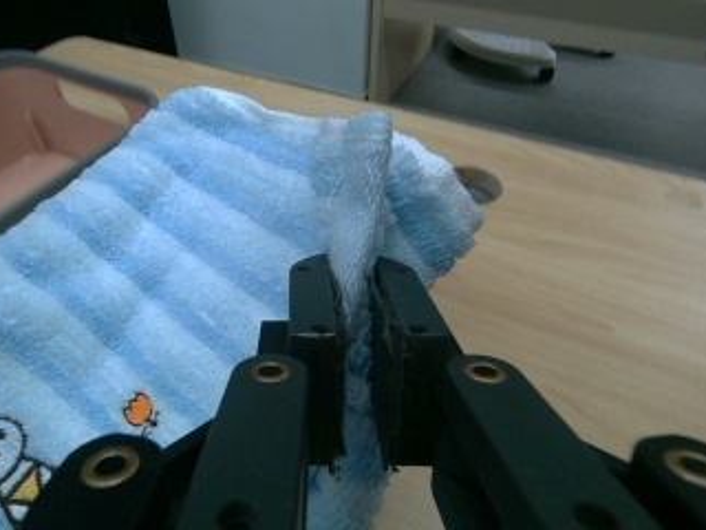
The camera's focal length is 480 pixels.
Query: Need depth of the surface at (5,391) from the camera.
Result: 105 mm.
Query: Estimate the real-world distance between the surface at (532,89) and the surface at (691,345).
Result: 1584 mm.
Query: Length of the straight line joining the surface at (325,288) and the surface at (312,96)?
Result: 428 mm.
Query: Depth estimate for the surface at (691,345), please.
Result: 287 mm.
Query: Is the surface at (312,96) more in the foreground than the surface at (532,89)? (yes/no)
Result: Yes.
Query: If you stretched a string from the surface at (93,58) straight to the surface at (402,290), how long would it be?
Result: 606 mm.
